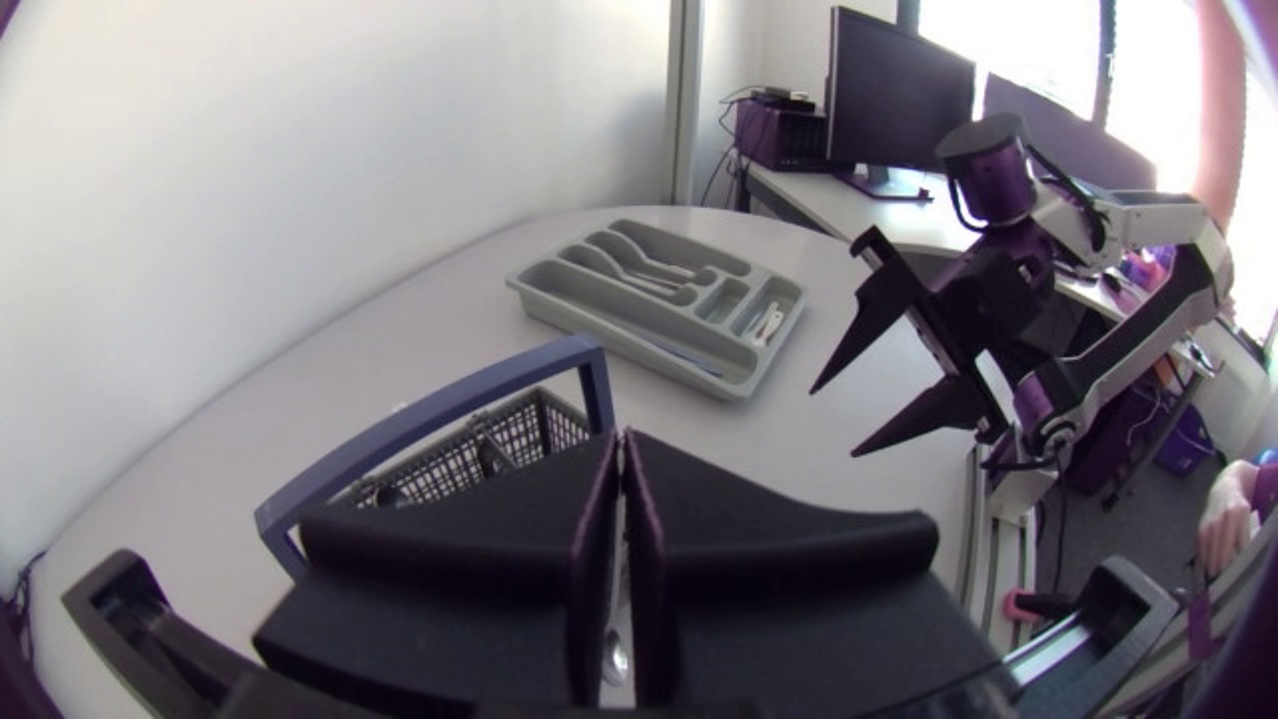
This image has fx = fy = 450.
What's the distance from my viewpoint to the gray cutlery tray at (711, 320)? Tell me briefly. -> From the viewpoint of this photo, the gray cutlery tray at (711, 320) is 611 millimetres away.
